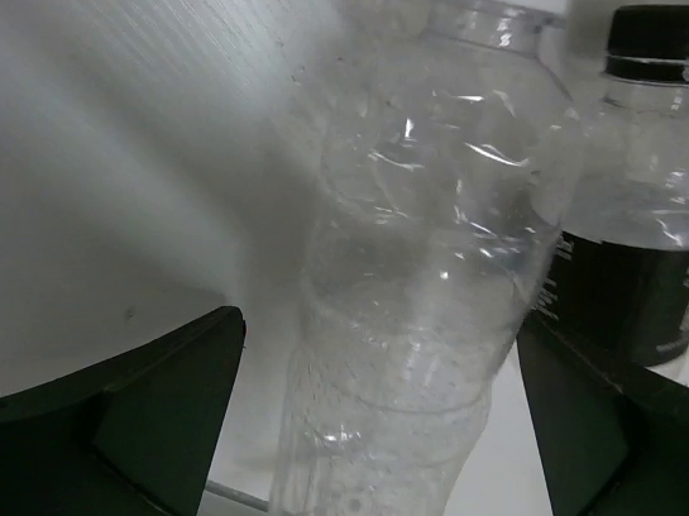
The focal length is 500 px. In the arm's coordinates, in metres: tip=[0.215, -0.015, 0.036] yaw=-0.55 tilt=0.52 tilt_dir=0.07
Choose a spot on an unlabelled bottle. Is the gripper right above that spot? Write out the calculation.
Unlabelled bottle: at (417, 296)
Spot straight below the gripper: (374, 313)
Gap right in the picture: about 0.013 m
Gap up in the picture: about 0.006 m
Picture right, in the arm's axes = (cos(yaw), sin(yaw)) = (cos(-0.55), sin(-0.55)) = (0.853, -0.523)
Picture up, in the arm's axes = (-sin(yaw), cos(yaw)) = (0.523, 0.853)
Move = gap right * picture right + gap up * picture up = 0.013 * (0.853, -0.523) + 0.006 * (0.523, 0.853) = (0.014, -0.002) m
Target = tip + move = (0.215, -0.015) + (0.014, -0.002) = (0.229, -0.017) m
Length of the move = sqrt(0.014^2 + (-0.002)^2) = 0.014 m
Lined up (within 0.02 m)? 0.014 < 0.02, so yes
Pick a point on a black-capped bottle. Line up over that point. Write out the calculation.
Black-capped bottle: at (650, 245)
Spot straight below the gripper: (374, 313)
Gap right in the picture: about 0.071 m
Gap up in the picture: about 0.024 m
Picture right, in the arm's axes = (cos(yaw), sin(yaw)) = (cos(-0.55), sin(-0.55)) = (0.853, -0.523)
Picture up, in the arm's axes = (-sin(yaw), cos(yaw)) = (0.523, 0.853)
Move = gap right * picture right + gap up * picture up = 0.071 * (0.853, -0.523) + 0.024 * (0.523, 0.853) = (0.073, -0.017) m
Target = tip + move = (0.215, -0.015) + (0.073, -0.017) = (0.288, -0.032) m
Length of the move = sqrt(0.073^2 + (-0.017)^2) = 0.075 m
Lined up before the move (within 0.02 m)? 0.075 >= 0.02, so no
